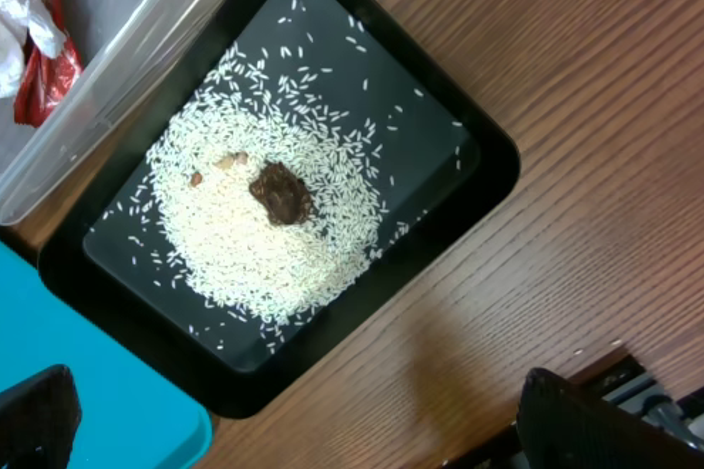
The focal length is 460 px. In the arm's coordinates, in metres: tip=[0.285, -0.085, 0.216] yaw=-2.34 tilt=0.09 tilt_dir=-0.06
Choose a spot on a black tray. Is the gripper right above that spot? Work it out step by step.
Black tray: pixel (450, 161)
Spot straight below the gripper: (318, 157)
Gap right in the image ≈ 0.086 m
Gap up in the image ≈ -0.001 m
Image right, in the arm's axes = (cos(yaw), sin(yaw)) = (cos(-2.34), sin(-2.34)) = (-0.696, -0.718)
Image up, in the arm's axes = (-sin(yaw), cos(yaw)) = (0.718, -0.696)
Move = gap right × image right + gap up × image up = 0.086 × (-0.696, -0.718) + (-0.001) × (0.718, -0.696) = (-0.061, -0.061) m
Goal = tip + move = (0.285, -0.085) + (-0.061, -0.061) = (0.224, -0.146) m
Length of the move = √((-0.061)² + (-0.061)²) = 0.086 m
Lined up (within 0.02 m)? 0.086 ≥ 0.02, so no
